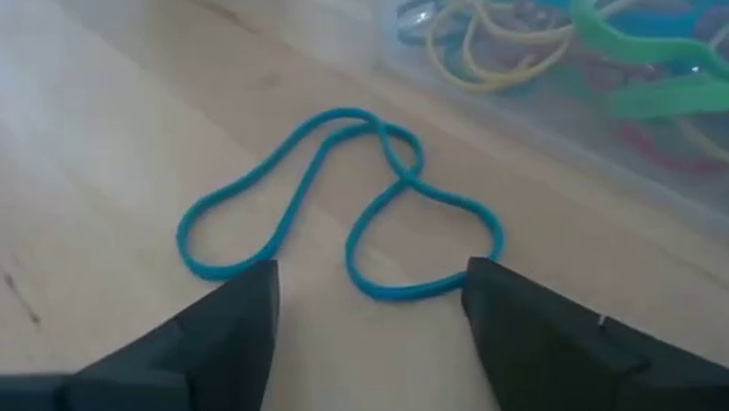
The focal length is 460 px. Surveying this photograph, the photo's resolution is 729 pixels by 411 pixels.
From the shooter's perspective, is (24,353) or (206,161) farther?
(206,161)

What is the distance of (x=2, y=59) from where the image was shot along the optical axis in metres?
0.192

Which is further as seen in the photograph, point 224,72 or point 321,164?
point 224,72

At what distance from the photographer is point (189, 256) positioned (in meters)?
0.122

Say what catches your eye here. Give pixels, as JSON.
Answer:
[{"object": "teal band", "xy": [300, 190]}]

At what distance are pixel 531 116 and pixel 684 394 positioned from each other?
0.111 metres

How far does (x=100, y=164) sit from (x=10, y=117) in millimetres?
53

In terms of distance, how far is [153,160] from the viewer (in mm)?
149

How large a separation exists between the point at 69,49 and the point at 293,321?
0.171 metres

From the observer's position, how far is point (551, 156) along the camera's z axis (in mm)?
143

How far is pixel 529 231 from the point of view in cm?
12.6

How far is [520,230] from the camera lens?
0.126 m

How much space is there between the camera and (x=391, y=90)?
0.167m

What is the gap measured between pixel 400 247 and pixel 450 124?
5.2 centimetres

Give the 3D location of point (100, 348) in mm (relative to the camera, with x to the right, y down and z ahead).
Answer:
(-64, 35, 107)

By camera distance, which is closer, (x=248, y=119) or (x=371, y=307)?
(x=371, y=307)

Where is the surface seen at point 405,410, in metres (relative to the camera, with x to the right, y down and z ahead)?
(0.008, 0.043, 0.098)

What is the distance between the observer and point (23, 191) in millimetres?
141
